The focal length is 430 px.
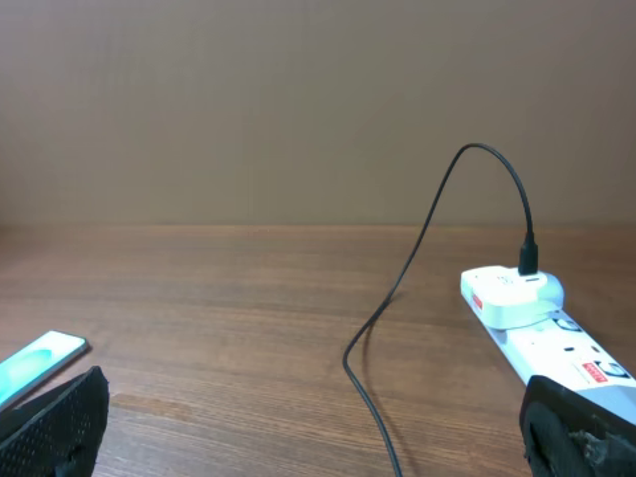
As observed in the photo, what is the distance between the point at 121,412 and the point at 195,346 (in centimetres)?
9.0

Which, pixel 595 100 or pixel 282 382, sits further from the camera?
pixel 595 100

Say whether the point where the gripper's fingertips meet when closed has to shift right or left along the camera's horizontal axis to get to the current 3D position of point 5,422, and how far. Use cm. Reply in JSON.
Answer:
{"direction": "left", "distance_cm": 4.9}

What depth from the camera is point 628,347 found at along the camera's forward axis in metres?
0.35

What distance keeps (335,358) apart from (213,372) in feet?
0.36

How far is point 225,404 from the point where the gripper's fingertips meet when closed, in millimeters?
285

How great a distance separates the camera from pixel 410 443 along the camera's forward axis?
0.968 feet

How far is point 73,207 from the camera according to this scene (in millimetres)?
824

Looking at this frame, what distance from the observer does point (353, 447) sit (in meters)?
0.30

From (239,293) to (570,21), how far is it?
48.0 centimetres

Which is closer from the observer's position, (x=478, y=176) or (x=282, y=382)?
(x=282, y=382)

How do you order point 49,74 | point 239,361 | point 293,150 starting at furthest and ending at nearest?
1. point 49,74
2. point 293,150
3. point 239,361

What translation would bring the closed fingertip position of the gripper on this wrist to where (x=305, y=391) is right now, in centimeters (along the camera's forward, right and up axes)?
(25.7, -0.9, -9.1)

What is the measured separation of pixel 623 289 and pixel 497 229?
17.7cm

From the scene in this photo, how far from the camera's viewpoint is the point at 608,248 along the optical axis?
49.1 cm

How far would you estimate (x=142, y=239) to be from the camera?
0.72m

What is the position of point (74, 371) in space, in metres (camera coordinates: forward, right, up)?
(0.417, -0.238, -0.131)

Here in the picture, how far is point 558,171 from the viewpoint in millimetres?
538

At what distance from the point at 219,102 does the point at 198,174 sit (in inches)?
5.05

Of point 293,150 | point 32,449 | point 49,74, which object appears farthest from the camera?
point 49,74

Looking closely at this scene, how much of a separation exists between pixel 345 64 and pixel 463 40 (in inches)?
5.74

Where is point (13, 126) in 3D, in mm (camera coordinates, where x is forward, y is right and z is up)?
(774, -556, 205)

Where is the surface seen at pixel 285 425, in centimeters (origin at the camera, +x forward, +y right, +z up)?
(32.4, -2.4, -14.1)

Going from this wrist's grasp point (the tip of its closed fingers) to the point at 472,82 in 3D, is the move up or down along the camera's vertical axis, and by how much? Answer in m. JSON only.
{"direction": "up", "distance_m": 0.224}

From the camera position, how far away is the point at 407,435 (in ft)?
0.99

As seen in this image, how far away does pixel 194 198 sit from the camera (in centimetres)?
72.8
